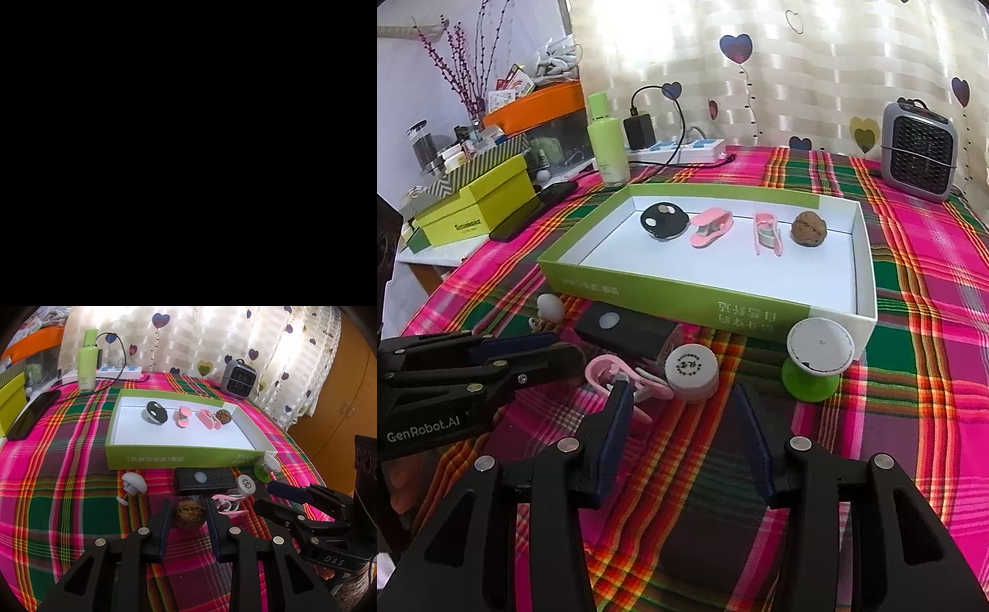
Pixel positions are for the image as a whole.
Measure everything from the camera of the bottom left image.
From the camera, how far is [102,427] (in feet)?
0.590

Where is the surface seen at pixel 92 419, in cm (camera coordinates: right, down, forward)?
(-15.3, -7.5, 18.6)

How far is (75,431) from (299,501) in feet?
1.026

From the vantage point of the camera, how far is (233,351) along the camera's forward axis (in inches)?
18.28

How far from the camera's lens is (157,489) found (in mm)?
145

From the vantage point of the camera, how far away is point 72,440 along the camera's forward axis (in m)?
0.149

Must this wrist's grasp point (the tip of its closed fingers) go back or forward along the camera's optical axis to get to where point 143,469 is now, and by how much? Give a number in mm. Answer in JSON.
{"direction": "forward", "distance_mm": 24}

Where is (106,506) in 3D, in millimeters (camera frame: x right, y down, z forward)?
(-76, 38, 116)

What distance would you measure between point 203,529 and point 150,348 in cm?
57.1

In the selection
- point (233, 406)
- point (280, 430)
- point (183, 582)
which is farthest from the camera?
point (280, 430)

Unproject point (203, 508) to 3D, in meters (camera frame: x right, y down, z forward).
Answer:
(0.013, 0.035, 0.114)

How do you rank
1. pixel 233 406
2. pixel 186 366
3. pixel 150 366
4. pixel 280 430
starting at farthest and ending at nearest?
pixel 186 366 → pixel 150 366 → pixel 280 430 → pixel 233 406

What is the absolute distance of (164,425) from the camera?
21.7 cm

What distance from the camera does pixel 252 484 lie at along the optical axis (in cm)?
16.3

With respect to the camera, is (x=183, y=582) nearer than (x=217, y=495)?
Yes

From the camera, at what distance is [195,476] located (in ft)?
0.467

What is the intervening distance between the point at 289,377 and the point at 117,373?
94.7 centimetres

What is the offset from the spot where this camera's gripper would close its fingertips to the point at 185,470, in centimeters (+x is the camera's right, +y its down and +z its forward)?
(-0.2, -3.0, 1.2)

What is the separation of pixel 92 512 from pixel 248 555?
12.9 cm

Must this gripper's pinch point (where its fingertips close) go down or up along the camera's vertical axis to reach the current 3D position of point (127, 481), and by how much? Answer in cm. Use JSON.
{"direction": "up", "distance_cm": 2.1}

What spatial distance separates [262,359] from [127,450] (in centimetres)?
72.0

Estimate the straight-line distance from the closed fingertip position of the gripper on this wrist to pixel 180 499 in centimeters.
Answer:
1.6

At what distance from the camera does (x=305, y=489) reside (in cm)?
12.9

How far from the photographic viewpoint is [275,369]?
532mm

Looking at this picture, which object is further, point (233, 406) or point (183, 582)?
point (233, 406)

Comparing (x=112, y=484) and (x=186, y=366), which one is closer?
(x=112, y=484)

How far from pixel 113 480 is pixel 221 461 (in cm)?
12.8
